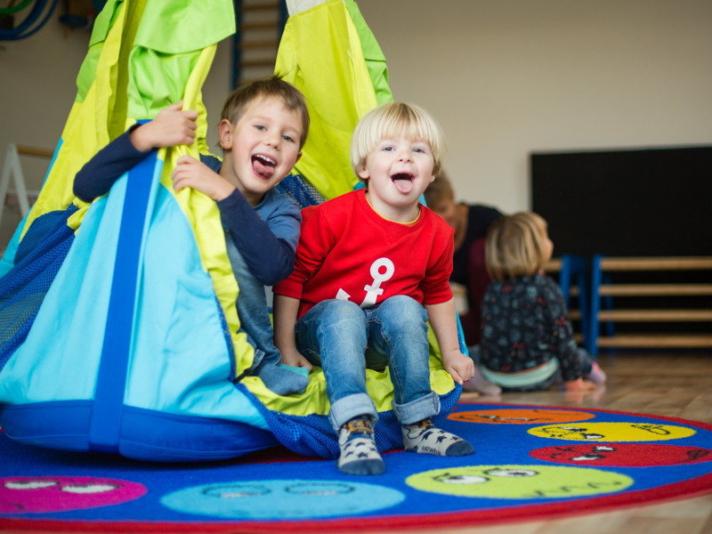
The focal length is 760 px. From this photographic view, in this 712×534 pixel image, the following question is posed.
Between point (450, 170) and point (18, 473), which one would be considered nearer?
point (18, 473)

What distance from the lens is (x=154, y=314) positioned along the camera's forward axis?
110cm

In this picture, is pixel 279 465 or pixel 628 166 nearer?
pixel 279 465

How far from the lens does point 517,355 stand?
2350 mm

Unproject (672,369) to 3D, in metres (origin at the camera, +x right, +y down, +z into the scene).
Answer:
(1.22, 0.40, 2.92)

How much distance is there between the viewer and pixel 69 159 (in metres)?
1.44

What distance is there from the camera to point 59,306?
1165 millimetres

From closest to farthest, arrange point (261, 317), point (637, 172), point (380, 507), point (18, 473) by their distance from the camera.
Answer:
point (380, 507)
point (18, 473)
point (261, 317)
point (637, 172)

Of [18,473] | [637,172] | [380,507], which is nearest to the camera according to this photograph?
[380,507]

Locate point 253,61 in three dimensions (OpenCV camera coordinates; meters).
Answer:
(-0.61, -1.21, 4.47)

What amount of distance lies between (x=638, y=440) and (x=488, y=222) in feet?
5.14

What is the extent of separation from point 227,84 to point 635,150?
241 cm

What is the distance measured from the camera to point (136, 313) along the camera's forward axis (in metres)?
1.10

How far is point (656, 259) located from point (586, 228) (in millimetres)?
453

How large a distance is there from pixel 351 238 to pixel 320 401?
1.01 ft

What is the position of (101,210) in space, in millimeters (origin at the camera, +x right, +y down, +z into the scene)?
(-404, -90, 1199)

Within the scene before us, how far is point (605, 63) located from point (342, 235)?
10.4 ft

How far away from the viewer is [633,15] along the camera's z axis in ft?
13.1

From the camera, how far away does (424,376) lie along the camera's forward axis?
1240 millimetres

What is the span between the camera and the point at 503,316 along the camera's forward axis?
2379 mm

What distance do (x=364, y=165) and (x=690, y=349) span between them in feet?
10.1

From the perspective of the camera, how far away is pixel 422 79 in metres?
4.38

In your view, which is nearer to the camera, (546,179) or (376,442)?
(376,442)
